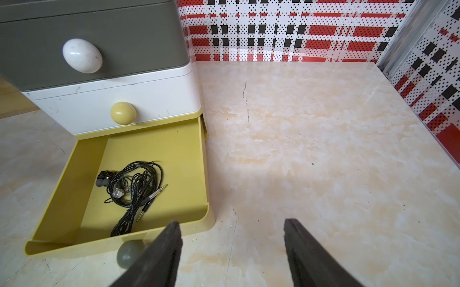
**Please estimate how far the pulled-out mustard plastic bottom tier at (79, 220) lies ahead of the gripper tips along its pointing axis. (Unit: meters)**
0.097 meters

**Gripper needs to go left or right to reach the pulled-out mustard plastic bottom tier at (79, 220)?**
left

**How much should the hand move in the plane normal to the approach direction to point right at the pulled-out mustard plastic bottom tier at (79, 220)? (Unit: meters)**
0.223 meters left and 0.113 meters down

